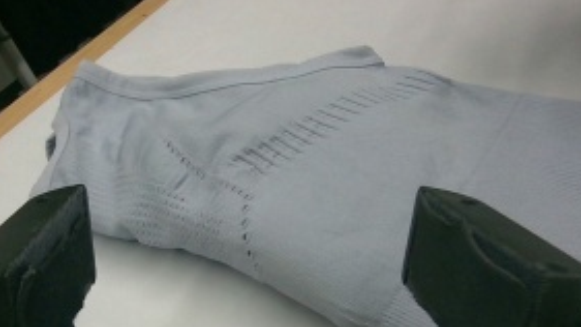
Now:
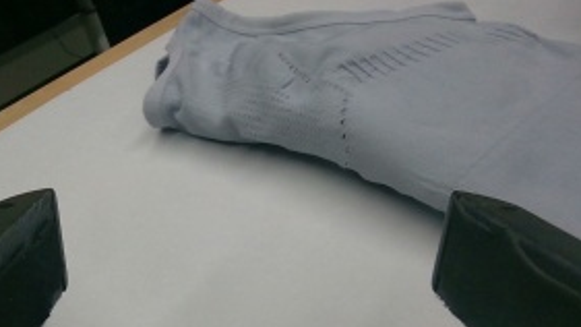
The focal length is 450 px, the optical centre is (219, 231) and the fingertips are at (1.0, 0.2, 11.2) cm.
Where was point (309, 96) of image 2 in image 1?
[205, 199]
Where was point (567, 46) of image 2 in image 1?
[483, 91]
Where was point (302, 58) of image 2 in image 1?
[194, 149]
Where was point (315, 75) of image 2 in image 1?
[210, 170]
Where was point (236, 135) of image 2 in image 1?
[136, 240]
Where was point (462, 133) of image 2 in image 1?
[381, 243]
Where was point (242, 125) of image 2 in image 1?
[138, 232]
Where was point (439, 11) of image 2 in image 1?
[342, 60]
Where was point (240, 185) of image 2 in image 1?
[148, 300]
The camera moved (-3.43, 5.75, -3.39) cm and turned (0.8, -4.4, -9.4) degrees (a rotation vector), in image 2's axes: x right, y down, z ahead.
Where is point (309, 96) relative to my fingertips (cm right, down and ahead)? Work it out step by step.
In image 1: (205, 199)
Lens distortion: small
Without the rotation = (205, 199) rotated by (-0.8, 4.4, 9.4) degrees = (244, 206)
Shift in y = 206 - 96 = 110 px
Pixels from centre = 206 - 231 = -25 px
Depth = (focal length * move down - pixels from centre * move ahead) / shift = (450 * 5.75 - (-25) * (-3.39)) / 110 = (2587.5 - 84.75) / 110 = 2502.75 / 110 = 22.8 cm
Right of the camera = (x - centre x) * depth / focal length = (309 - 219) * 22.8 / 450 = 4.6 cm
Down from the camera = (y - centre y) * depth / focal length = (96 - 231) * 22.8 / 450 = -6.8 cm
From the fingertips = (right, down, depth) - fingertips = (4.6, -6.8, 22.8) - (1.0, 0.2, 11.2) = (3.6, -7.0, 11.6) cm
Would the fingertips close on that exact spot? no
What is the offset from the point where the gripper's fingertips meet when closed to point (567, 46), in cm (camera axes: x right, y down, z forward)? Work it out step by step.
In image 1: (483, 91)
Lens distortion: small
Without the rotation = (483, 91) rotated by (-0.8, 4.4, 9.4) degrees = (551, 141)
Shift in y = 141 - 46 = 95 px
Pixels from centre = 141 - 231 = -90 px
Depth = (focal length * move down - pixels from centre * move ahead) / shift = (450 * 5.75 - (-90) * (-3.39)) / 95 = (2587.5 - 305.1) / 95 = 2282.4 / 95 = 24.0 cm
Right of the camera ~ 18.8 cm
Down from the camera ~ -10.0 cm
From the fingertips = (right, down, depth) - fingertips = (18.8, -10.0, 24.0) - (1.0, 0.2, 11.2) = (17.8, -10.2, 12.8) cm
Would the fingertips close on that exact spot? no
